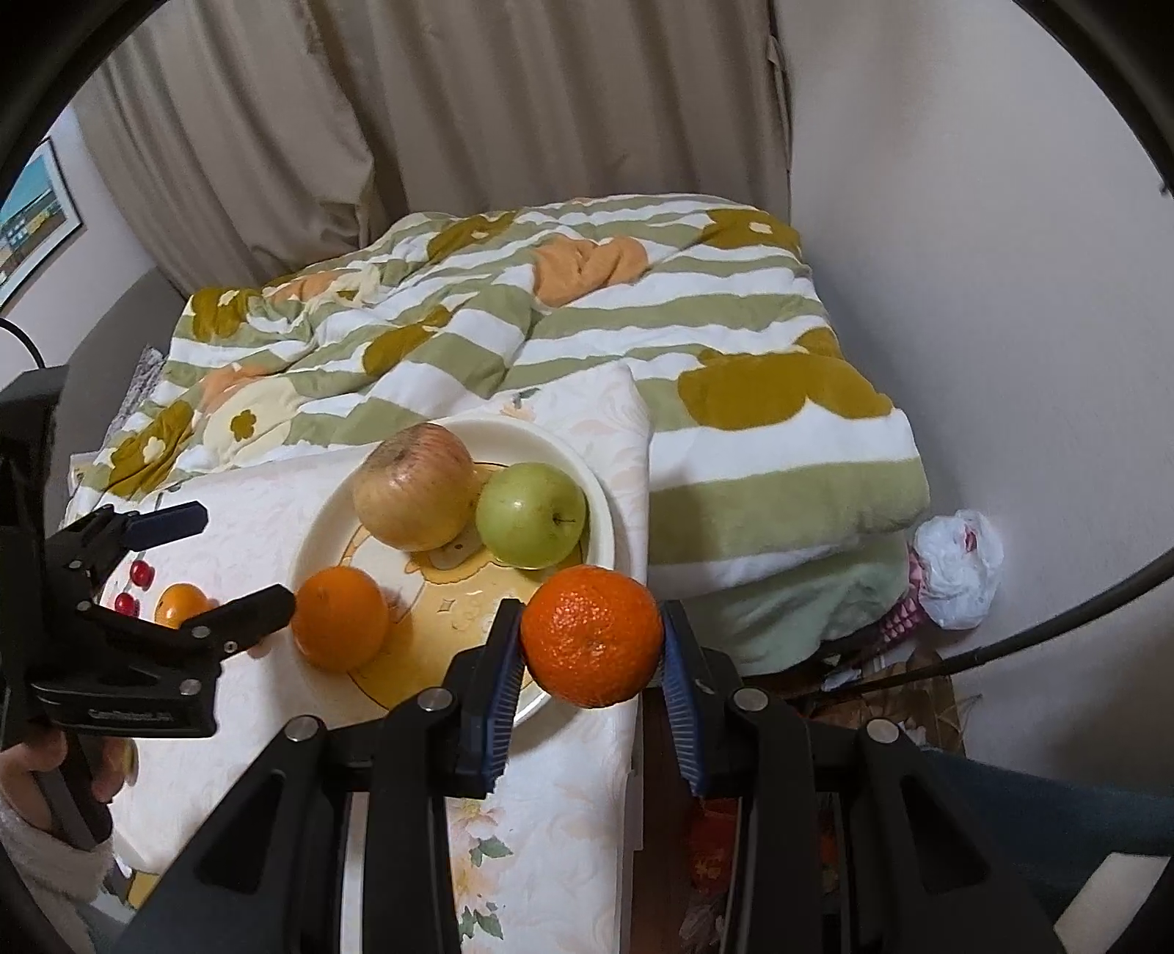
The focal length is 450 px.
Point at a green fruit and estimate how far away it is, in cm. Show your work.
Location: (532, 511)
Endpoints: (475, 515), (586, 515)
Apparent span = 586 - 475 = 111 px
Physical span: about 5.5 cm
Distance = focal length * physical span / apparent span = 450 * 5.5 / 111 = 22.3 cm
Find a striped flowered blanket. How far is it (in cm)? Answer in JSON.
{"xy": [780, 459], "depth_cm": 38.3}
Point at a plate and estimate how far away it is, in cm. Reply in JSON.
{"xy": [446, 594], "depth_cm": 24.3}
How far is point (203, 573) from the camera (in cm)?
29.4
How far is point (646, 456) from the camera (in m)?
0.270
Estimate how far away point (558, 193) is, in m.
1.089
